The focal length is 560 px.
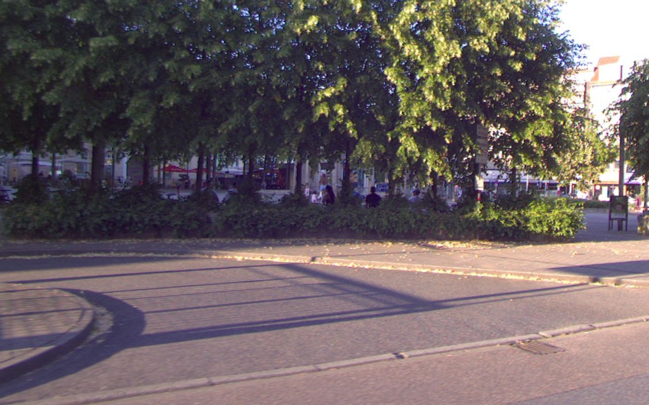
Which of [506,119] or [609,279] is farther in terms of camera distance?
[506,119]

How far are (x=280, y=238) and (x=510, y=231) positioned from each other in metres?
6.80

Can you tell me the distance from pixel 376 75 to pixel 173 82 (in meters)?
4.88

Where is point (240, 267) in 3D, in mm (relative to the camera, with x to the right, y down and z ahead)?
(-1395, 1047, 9539)

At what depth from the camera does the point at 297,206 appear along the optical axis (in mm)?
14255

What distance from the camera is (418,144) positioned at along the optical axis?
1411 cm

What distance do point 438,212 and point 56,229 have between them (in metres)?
9.36

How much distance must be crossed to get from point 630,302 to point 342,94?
775 centimetres

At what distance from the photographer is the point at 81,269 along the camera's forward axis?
9311mm

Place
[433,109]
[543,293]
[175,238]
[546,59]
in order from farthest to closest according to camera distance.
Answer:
[546,59] > [433,109] > [175,238] > [543,293]

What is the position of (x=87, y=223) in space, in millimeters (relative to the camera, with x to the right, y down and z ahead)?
(-5325, 447, 12899)

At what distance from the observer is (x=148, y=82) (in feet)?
42.2

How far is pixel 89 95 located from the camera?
40.4ft

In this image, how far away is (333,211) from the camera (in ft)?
47.3

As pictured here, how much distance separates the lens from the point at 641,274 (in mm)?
9786

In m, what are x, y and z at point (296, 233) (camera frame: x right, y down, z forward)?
(-0.69, 0.76, 14.14)

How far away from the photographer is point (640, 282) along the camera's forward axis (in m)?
9.26

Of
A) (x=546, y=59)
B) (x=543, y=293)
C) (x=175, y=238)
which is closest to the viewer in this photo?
(x=543, y=293)

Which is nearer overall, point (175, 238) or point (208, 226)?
point (175, 238)

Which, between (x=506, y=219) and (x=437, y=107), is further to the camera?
(x=506, y=219)

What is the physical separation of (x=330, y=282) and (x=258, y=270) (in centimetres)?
140

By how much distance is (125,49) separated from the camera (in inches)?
497

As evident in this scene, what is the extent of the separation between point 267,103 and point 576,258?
7.76 metres
